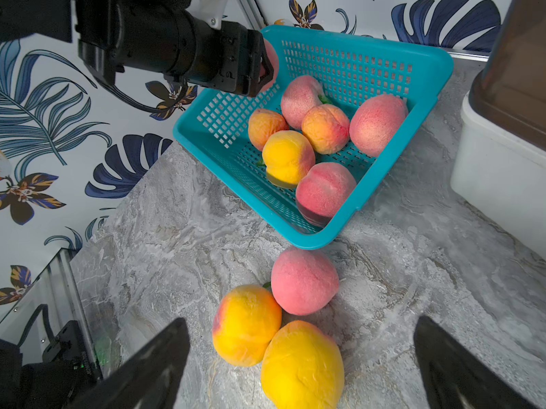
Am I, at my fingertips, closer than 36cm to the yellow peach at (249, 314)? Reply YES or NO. YES
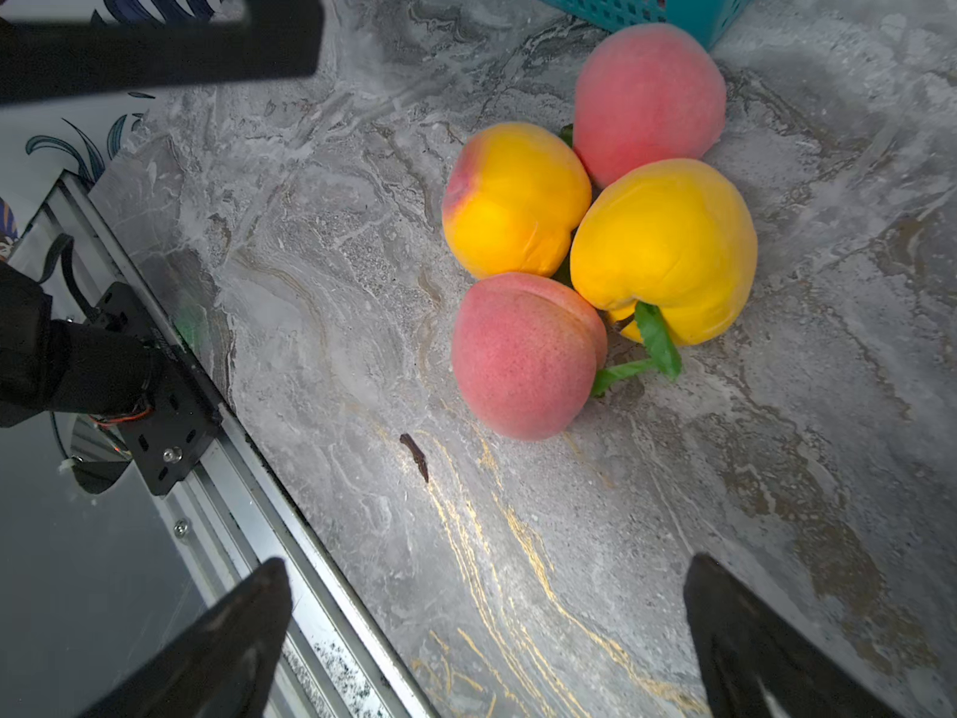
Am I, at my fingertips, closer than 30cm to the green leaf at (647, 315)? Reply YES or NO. YES
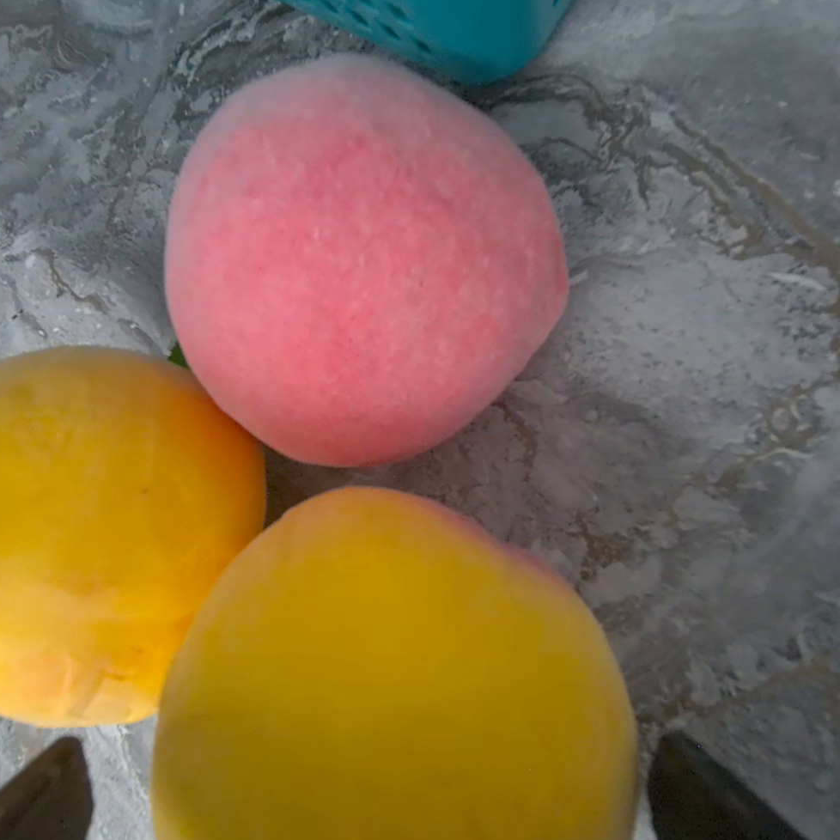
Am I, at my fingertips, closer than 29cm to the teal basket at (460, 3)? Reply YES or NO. YES
